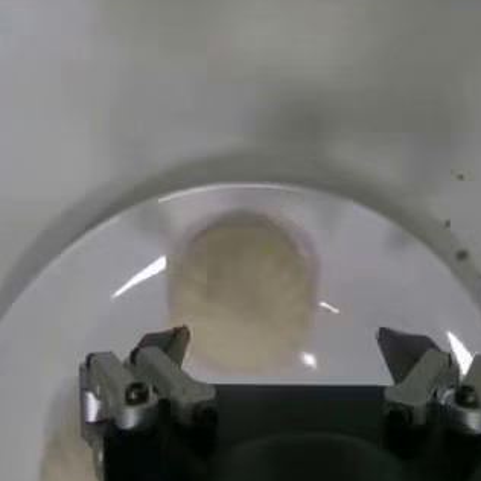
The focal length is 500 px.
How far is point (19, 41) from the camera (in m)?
0.28
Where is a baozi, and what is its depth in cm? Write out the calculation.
Location: (241, 276)
Edge pixels: (240, 212), (240, 373)
Size in the image = 373 - 212 = 161 px
Actual size ~ 9.1 cm
Depth = focal length * actual size / size in the image = 500 * 9.1 / 161 = 28.3 cm
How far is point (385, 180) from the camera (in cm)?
29.8
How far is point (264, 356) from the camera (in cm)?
28.3
